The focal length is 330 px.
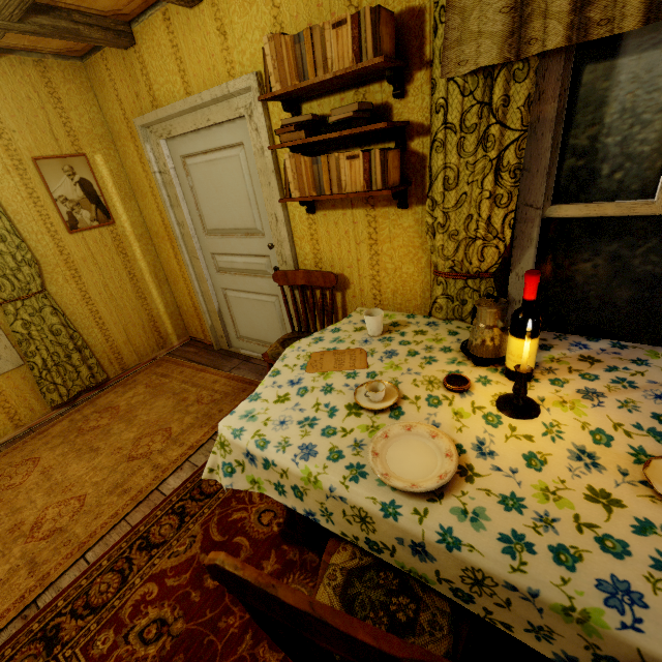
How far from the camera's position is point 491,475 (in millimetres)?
1043

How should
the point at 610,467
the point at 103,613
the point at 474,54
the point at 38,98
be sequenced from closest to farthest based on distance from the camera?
the point at 610,467, the point at 474,54, the point at 103,613, the point at 38,98

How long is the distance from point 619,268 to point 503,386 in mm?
877

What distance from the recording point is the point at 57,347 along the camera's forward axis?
10.1ft

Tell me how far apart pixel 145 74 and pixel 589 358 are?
11.8 ft

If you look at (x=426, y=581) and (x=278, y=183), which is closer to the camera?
(x=426, y=581)

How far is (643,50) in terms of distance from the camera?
1259 millimetres

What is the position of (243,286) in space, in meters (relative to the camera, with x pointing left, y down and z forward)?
(0.86, -0.44, 3.26)

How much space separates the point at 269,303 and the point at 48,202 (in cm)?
212

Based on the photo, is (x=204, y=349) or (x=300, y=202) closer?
(x=300, y=202)

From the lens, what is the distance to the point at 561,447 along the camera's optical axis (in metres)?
1.10

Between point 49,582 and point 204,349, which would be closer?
point 49,582

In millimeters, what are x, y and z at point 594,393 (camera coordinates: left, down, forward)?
(-1024, 244, 1288)

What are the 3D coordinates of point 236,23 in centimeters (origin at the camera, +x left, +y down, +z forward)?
(58, -189, 203)

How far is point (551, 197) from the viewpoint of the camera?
62.4 inches

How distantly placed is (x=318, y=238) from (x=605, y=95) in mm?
1652

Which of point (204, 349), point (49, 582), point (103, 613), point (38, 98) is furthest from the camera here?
point (204, 349)

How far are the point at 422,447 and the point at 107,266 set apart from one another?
359cm

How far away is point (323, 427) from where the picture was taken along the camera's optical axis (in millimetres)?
1333

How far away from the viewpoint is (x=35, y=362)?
2.94 m

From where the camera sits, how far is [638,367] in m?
1.38

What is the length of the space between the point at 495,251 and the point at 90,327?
3.69 m

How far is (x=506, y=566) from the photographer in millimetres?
830
